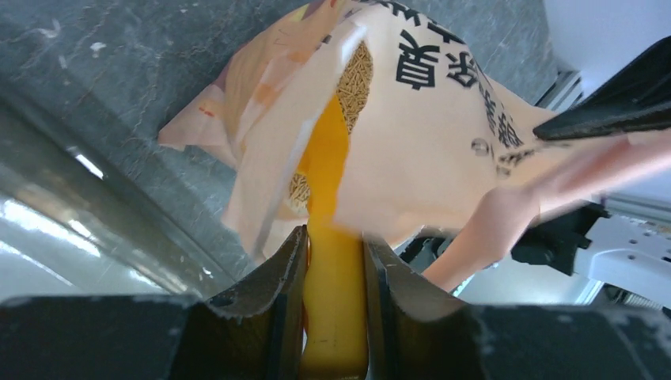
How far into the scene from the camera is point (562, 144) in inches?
6.38

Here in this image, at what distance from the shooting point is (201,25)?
262mm

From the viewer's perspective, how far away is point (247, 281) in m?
0.09

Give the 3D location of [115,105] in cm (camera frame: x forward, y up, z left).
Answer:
(24.4, 6.2, 16.3)

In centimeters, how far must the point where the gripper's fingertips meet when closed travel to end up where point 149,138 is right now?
19.3

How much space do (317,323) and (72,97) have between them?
242 millimetres

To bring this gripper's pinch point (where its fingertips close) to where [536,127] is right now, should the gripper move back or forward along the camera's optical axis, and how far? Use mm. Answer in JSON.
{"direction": "forward", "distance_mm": 25}

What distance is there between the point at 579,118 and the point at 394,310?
153mm

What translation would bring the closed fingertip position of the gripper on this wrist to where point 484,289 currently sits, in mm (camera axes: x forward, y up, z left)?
(414, -144, -239)

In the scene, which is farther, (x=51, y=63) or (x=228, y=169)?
(x=228, y=169)

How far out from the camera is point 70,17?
0.22 meters

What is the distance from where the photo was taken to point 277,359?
6.2 centimetres

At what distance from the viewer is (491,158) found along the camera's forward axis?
0.15 metres

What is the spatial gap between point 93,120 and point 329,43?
205 mm

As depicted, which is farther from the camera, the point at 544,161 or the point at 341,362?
the point at 544,161

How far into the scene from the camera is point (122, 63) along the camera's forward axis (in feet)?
0.79

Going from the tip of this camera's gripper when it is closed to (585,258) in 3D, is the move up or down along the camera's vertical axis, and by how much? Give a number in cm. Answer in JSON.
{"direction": "down", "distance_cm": 5.4}

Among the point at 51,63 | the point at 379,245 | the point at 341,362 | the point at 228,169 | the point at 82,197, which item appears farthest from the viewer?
the point at 228,169

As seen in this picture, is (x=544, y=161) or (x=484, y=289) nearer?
(x=544, y=161)

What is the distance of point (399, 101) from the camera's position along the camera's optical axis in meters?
0.14

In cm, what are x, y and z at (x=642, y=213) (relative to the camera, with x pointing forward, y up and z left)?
(61.5, -4.1, -54.9)

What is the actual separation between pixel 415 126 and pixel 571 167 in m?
0.07

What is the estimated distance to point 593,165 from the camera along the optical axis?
0.14 metres

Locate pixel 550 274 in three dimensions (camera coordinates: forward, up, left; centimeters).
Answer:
(68.5, -16.9, -42.3)

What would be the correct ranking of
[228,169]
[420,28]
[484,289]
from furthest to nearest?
[484,289]
[228,169]
[420,28]

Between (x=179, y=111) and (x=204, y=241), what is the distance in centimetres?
11.3

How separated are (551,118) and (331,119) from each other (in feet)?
0.40
